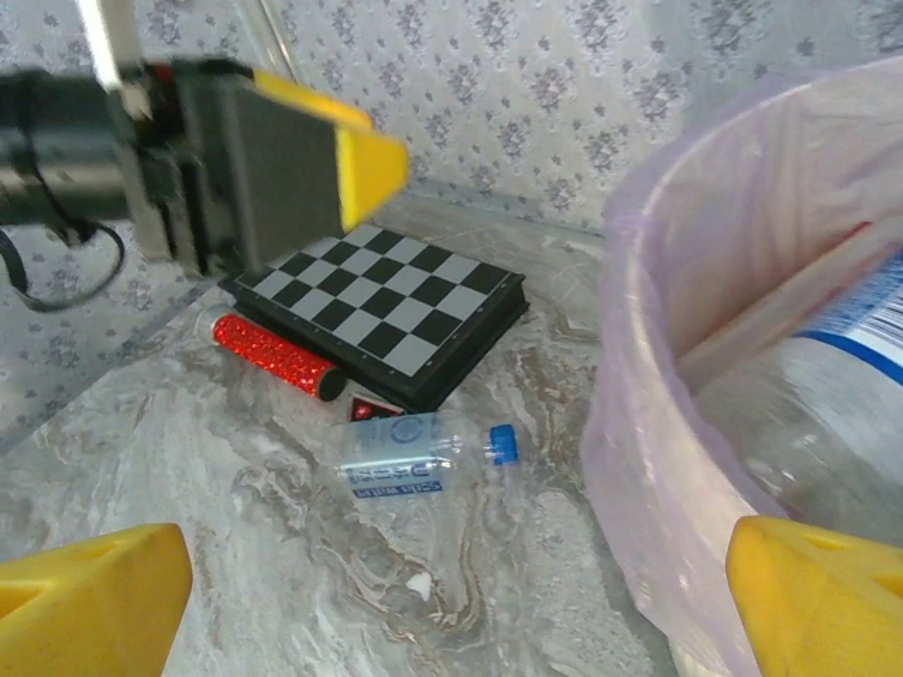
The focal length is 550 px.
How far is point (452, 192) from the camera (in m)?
0.789
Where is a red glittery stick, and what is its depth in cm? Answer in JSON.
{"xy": [289, 363], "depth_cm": 57.5}
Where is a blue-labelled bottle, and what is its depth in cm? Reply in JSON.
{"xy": [415, 454], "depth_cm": 43.4}
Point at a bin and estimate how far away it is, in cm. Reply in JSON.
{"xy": [751, 196], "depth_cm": 21.8}
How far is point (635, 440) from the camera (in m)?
0.152
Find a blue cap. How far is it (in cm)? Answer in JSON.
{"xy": [502, 440], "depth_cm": 44.2}
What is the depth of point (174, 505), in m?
0.528
